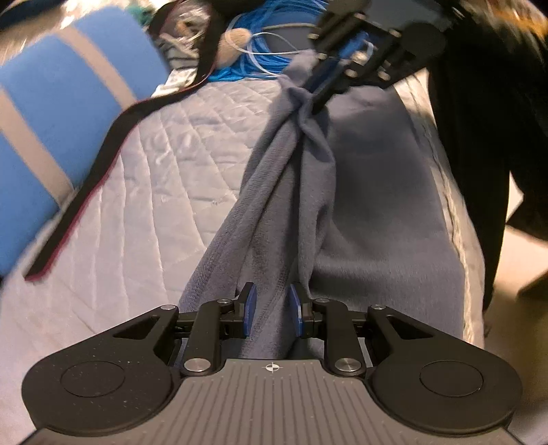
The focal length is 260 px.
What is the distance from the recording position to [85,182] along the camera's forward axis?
32.4 cm

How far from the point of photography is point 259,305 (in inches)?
5.56

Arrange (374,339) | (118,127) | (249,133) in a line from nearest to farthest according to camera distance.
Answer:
(374,339)
(249,133)
(118,127)

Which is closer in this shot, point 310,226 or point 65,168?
point 310,226

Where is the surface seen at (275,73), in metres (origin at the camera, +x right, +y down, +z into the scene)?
(0.009, -0.337, 0.471)

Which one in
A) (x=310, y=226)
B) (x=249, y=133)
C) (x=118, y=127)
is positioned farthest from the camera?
(x=118, y=127)

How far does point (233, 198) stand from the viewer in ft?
0.799

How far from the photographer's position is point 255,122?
32.8cm

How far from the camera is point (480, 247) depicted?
18.3 centimetres

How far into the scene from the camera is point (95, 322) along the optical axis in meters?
0.179

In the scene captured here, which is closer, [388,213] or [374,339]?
[374,339]

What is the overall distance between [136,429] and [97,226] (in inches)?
12.37

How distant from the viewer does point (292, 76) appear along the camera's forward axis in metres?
0.317

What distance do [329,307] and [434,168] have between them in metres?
0.227

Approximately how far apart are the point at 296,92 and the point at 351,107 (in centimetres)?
14.6

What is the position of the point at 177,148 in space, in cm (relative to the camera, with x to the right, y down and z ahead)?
(-13.5, -11.8, 33.4)

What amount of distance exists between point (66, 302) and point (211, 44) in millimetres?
594

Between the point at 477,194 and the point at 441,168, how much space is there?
0.186 feet

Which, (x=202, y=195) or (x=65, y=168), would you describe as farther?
(x=65, y=168)

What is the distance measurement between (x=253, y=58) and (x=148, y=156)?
34.9cm

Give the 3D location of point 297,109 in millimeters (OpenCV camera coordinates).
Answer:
(20, -98, 188)

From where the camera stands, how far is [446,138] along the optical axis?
272 mm

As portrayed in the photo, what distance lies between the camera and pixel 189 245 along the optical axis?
0.217m
